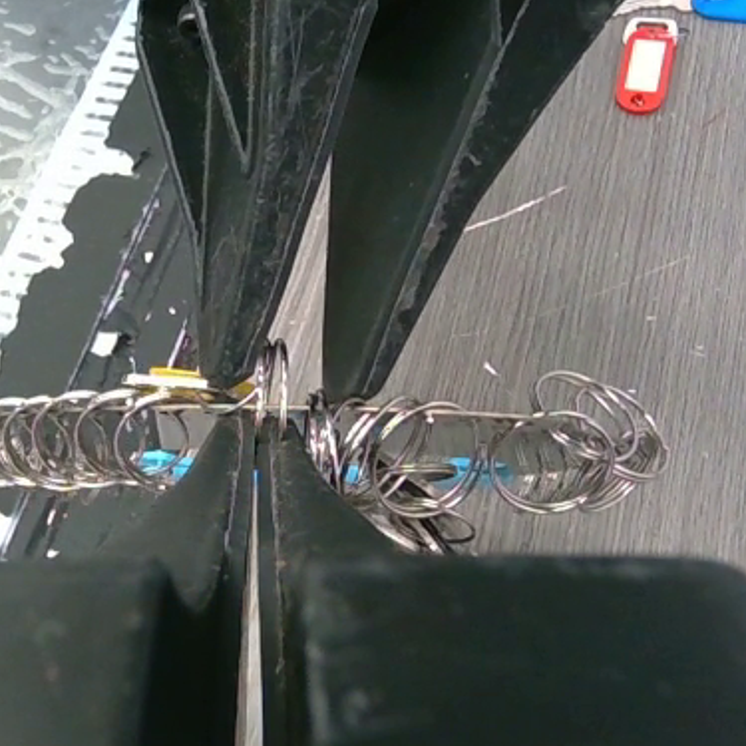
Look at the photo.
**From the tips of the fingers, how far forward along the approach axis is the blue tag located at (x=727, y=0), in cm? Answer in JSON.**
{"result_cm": 29.5}

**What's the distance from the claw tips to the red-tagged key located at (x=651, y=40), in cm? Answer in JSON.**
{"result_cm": 34.2}

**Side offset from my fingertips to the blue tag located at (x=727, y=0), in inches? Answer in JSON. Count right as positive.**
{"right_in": 9.1}

